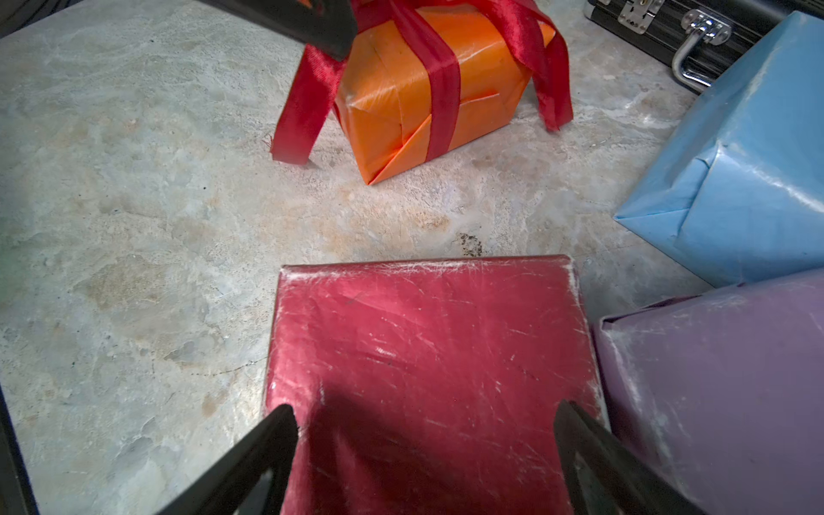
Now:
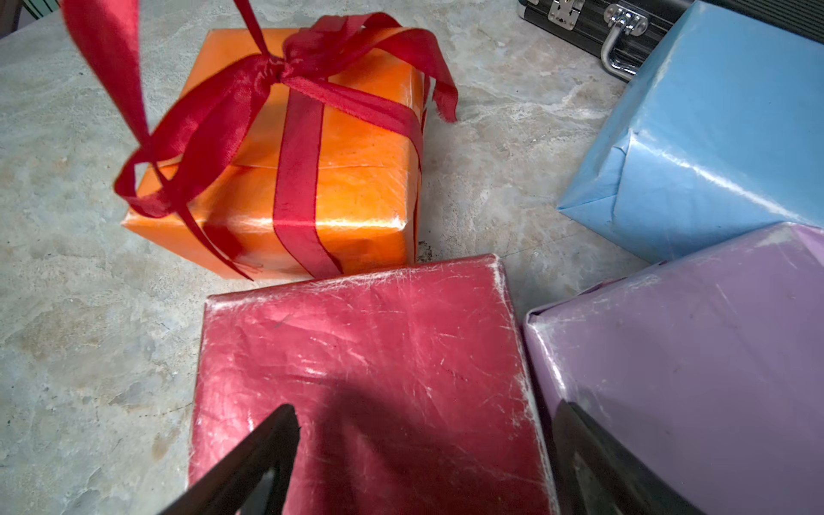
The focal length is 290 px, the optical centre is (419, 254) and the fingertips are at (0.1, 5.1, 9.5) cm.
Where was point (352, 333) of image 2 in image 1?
[422, 318]
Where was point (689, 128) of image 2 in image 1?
[785, 146]
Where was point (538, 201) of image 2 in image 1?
[594, 207]
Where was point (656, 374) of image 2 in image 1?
[740, 398]
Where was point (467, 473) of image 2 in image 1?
[535, 472]
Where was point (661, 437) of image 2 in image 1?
[744, 464]
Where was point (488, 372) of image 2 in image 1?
[560, 374]
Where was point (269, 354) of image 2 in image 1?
[341, 329]
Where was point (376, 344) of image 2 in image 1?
[446, 332]
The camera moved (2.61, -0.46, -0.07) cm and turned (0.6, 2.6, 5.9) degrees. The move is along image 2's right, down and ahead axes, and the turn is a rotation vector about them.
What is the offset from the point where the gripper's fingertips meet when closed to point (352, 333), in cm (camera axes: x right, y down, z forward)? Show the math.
Same point in image 1: (422, 318)
Lens distortion: small
With the camera's turn undone = (422, 318) rotated by (-0.6, -2.6, -5.9) degrees = (416, 321)
Parallax in x = 416 − 352 = 64 px
Pixels from centre = 416 − 419 = -3 px
Depth = (focal length × move right − pixels from centre × move ahead) / parallax = (290 × 2.61 − (-3) × (-0.07)) / 64 = (756.9 − 0.21) / 64 = 756.69 / 64 = 11.8 cm
Right of the camera ≈ -2.7 cm
Down from the camera ≈ 3.0 cm
From the fingertips = (right, down, depth) − fingertips = (-2.7, 3.0, 11.8) − (0.1, 5.1, 9.5) = (-2.8, -2.1, 2.3) cm
Between the fingers? no
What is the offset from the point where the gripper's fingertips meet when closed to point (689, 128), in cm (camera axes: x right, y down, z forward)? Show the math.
Same point in image 1: (785, 146)
Lens distortion: small
With the camera's turn undone = (785, 146) rotated by (-0.6, -2.6, -5.9) degrees = (739, 121)
Parallax in x = 739 − 689 = 50 px
Pixels from centre = 739 − 419 = 320 px
Depth = (focal length × move right − pixels from centre × move ahead) / parallax = (290 × 2.61 − 320 × (-0.07)) / 50 = (756.9 − (-22.4)) / 50 = 779.3 / 50 = 15.6 cm
Right of the camera ≈ 14.6 cm
Down from the camera ≈ -6.3 cm
From the fingertips = (right, down, depth) − fingertips = (14.6, -6.3, 15.6) − (0.1, 5.1, 9.5) = (14.5, -11.4, 6.1) cm
Between the fingers? no
